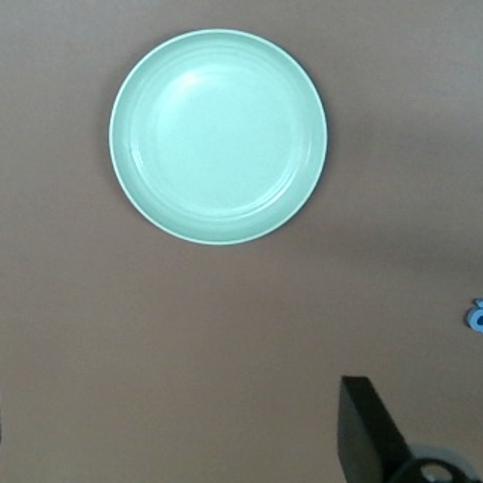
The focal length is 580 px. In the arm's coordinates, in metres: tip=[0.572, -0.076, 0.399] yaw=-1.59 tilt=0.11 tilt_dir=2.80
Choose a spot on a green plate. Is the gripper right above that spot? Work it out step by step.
Green plate: pixel (218, 120)
Spot straight below the gripper: (211, 169)
Error right in the image ≈ 0.007 m
Error up in the image ≈ 0.048 m
Image right, in the arm's axes = (cos(yaw), sin(yaw)) = (cos(-1.59), sin(-1.59)) = (-0.019, -1.000)
Image up, in the arm's axes = (-sin(yaw), cos(yaw)) = (1.000, -0.019)
Move = error right · image right + error up · image up = 0.007 · (-0.019, -1.000) + 0.048 · (1.000, -0.019) = (0.048, -0.008) m
New position = tip + move = (0.572, -0.076) + (0.048, -0.008) = (0.620, -0.084) m
Length of the move = √(0.048² + (-0.008)²) = 0.049 m
Lined up (within 0.02 m)? 0.049 ≥ 0.02, so no
